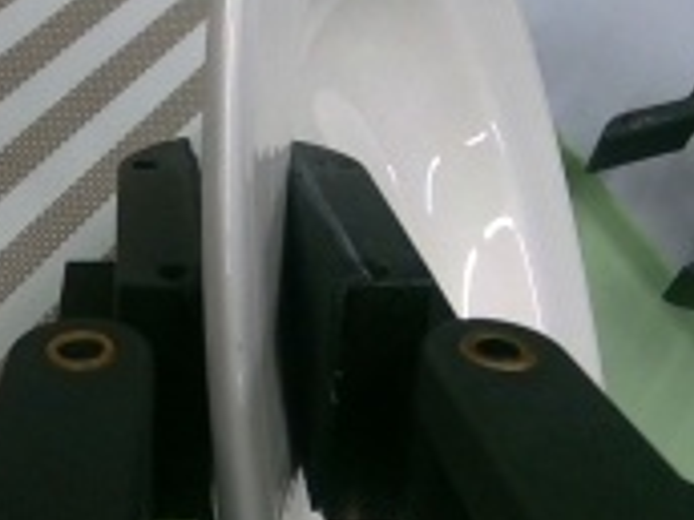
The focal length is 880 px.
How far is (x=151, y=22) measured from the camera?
292 millimetres

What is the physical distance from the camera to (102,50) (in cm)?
27.8

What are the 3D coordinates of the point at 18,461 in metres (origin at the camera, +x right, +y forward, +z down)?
(-0.023, 0.058, 0.014)

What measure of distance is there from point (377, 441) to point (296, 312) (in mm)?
15

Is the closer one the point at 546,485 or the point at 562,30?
the point at 546,485

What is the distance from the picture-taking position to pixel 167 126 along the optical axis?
28.6 cm

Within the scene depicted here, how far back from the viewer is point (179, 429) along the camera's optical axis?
8.1cm

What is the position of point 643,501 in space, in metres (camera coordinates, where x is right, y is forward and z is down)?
(0.018, 0.063, 0.015)

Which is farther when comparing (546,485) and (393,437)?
(393,437)

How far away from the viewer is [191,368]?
82 mm

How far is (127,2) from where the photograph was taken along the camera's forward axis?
28.8cm

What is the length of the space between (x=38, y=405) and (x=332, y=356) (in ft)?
0.093

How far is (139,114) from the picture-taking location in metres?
0.281

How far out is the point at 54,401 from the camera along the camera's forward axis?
0.215ft

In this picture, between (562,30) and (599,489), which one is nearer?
(599,489)

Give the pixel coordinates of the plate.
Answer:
(361, 102)
